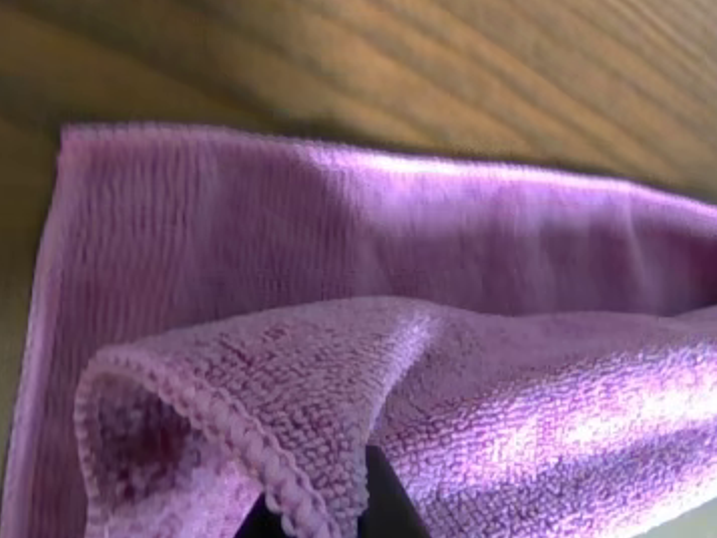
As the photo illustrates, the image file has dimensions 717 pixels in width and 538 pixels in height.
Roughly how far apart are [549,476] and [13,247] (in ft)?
0.431

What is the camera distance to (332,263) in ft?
0.531

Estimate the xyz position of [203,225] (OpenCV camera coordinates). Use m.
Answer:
(-0.033, -0.009, 0.137)

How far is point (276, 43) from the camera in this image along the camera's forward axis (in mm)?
149

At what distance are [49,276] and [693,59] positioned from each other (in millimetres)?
260

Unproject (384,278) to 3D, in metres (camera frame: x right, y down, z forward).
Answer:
(0.007, 0.002, 0.173)

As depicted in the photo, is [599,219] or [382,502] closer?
[382,502]

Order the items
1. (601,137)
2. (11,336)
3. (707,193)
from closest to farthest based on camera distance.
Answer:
(11,336) → (601,137) → (707,193)

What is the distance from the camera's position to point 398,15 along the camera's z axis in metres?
0.170

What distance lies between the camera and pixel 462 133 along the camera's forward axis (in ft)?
0.625

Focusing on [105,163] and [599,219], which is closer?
[105,163]

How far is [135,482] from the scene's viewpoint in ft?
0.360

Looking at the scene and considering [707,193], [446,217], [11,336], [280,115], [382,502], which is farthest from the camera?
[707,193]

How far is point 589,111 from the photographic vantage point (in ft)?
0.748

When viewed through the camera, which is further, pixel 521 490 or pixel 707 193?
pixel 707 193

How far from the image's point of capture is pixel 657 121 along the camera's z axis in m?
0.257

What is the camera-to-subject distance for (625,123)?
24.3cm

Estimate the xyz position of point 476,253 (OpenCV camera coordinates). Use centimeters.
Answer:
(3.5, -0.5, 19.6)

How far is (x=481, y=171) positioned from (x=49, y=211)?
0.121m

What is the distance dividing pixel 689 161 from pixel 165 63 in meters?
0.229

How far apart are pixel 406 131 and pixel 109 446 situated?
111 millimetres

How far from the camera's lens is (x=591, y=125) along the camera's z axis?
0.754ft

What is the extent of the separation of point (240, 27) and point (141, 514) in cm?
10.2
